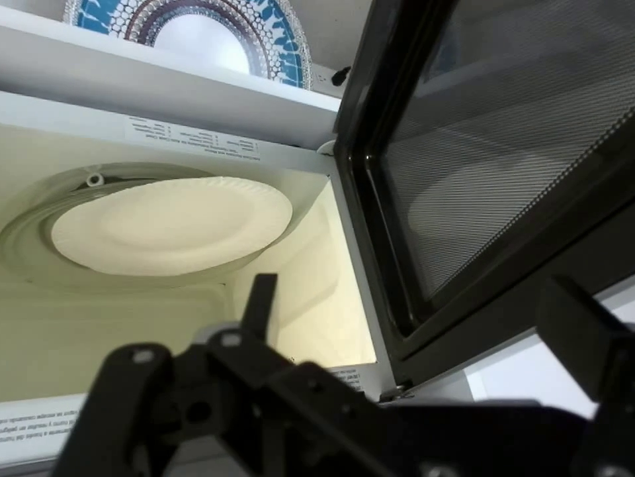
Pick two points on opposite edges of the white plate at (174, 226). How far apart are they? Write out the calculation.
Physical size ≈ 22.9 cm
Edge pixels: (51, 241), (291, 214)
Size in the image = √((291 − 51)² + (241 − 214)²) = 242 px
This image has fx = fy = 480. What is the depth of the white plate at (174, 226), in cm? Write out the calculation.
Distance = focal length × physical size / size in the image = 480 × 22.9 / 242 = 45.4 cm
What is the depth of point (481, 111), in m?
0.306
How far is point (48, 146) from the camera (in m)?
0.376
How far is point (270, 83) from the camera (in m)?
0.452
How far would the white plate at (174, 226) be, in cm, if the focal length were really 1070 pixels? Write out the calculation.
Distance = focal length × physical size / size in the image = 1070 × 22.9 / 242 = 101.3 cm
